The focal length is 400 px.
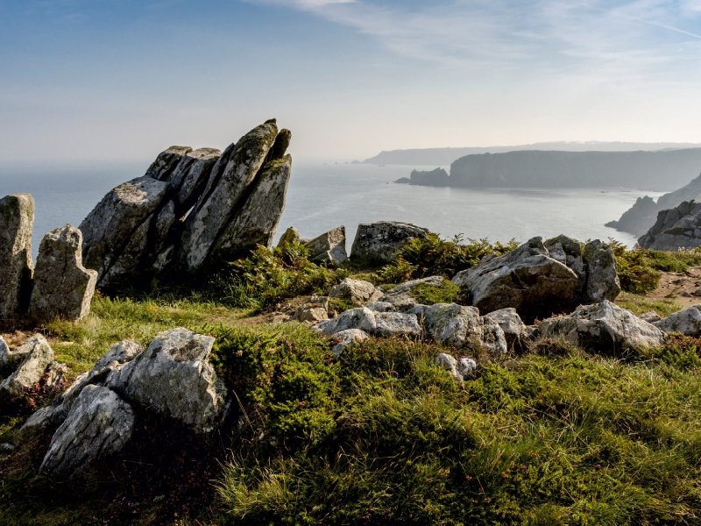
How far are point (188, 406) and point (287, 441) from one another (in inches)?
55.1

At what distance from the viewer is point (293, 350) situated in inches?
249

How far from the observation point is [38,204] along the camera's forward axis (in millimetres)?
58938

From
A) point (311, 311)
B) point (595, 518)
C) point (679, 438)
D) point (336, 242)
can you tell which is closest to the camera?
point (595, 518)

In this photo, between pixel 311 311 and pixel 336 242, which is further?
pixel 336 242

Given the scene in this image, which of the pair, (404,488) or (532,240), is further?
(532,240)

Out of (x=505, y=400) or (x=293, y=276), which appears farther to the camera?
(x=293, y=276)

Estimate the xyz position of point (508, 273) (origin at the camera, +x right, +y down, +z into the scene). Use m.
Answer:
(4.36, 0.30, 10.92)

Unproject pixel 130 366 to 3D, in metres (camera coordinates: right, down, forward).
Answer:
(-3.19, 1.51, 5.76)

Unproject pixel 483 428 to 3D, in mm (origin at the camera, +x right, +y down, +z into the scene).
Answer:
(1669, 2076, 4977)

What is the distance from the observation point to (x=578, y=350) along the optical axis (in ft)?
23.0

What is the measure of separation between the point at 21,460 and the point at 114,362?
1.68 meters

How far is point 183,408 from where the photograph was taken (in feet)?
17.2

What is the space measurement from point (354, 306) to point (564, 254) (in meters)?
7.27

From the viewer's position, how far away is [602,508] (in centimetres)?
407

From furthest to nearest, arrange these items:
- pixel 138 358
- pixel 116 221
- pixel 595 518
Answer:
pixel 116 221 → pixel 138 358 → pixel 595 518

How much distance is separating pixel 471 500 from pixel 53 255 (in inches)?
453

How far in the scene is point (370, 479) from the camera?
4453 mm

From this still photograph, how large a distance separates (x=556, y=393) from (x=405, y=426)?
2.36 meters

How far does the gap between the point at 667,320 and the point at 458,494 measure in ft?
23.3

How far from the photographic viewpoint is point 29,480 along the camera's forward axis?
16.0 feet

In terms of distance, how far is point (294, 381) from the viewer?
5.66 meters

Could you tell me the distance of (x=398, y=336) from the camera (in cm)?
736
